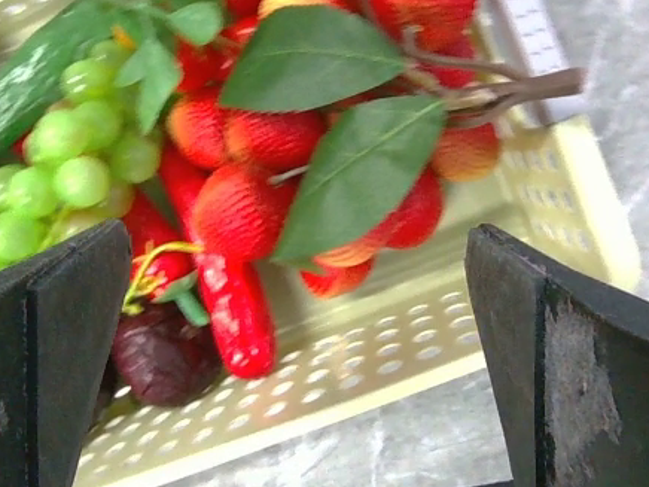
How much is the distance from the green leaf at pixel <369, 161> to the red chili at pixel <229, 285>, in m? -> A string stretched from the green leaf at pixel <369, 161> to the red chili at pixel <229, 285> would measure 0.095 m.
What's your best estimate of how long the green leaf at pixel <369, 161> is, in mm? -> Physically, the green leaf at pixel <369, 161> is about 59 mm in length.
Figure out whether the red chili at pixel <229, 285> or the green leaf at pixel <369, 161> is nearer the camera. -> In the depth comparison of the green leaf at pixel <369, 161> and the red chili at pixel <229, 285>, the closer one is the green leaf.
